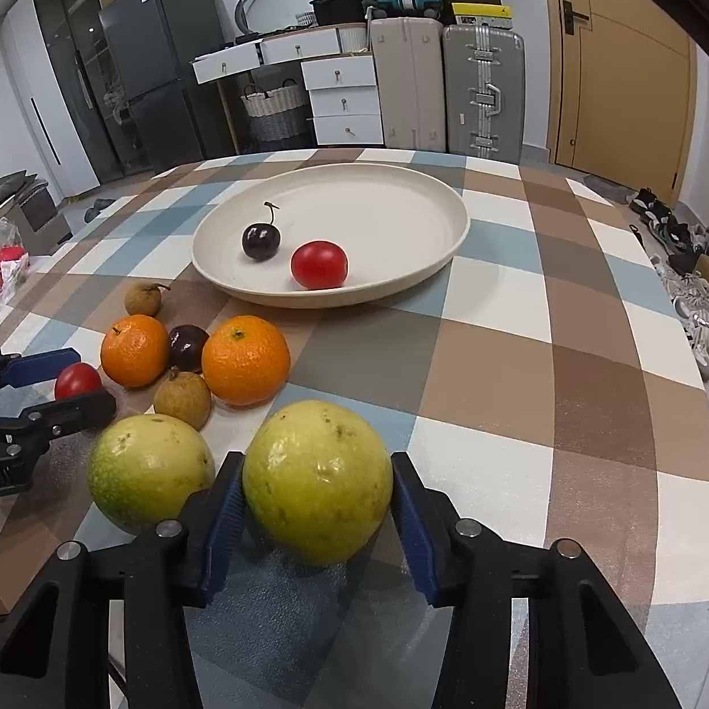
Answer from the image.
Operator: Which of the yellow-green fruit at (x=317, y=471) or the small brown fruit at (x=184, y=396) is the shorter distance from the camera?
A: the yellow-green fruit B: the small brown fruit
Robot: A: the yellow-green fruit
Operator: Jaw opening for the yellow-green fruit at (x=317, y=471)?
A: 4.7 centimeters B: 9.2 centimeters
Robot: A: 4.7 centimeters
